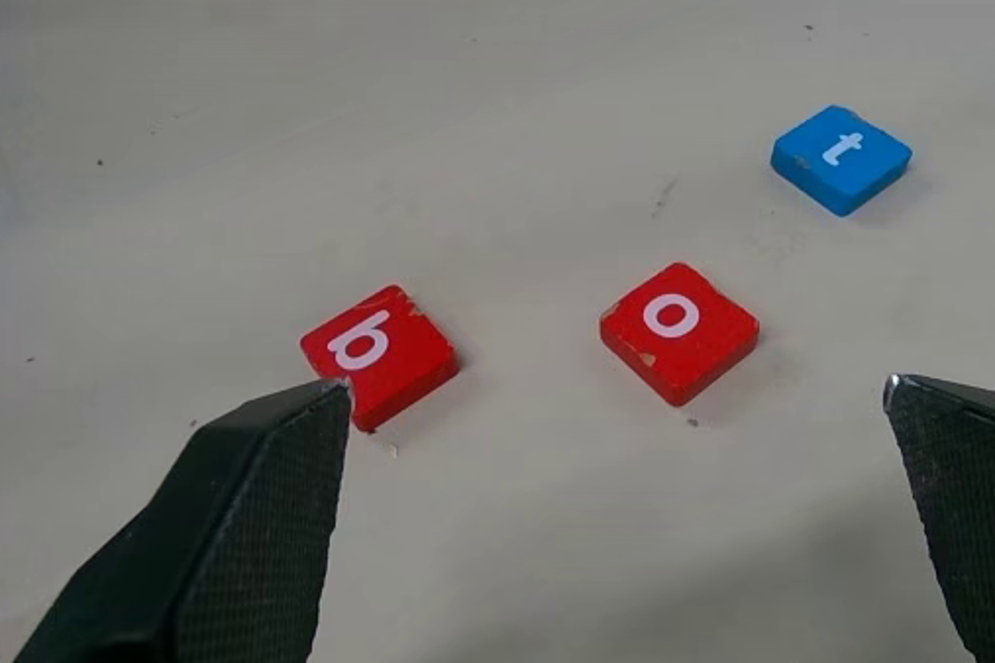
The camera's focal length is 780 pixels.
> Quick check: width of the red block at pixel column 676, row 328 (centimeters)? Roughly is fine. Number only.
3
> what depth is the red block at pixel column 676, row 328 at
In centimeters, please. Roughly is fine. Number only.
19
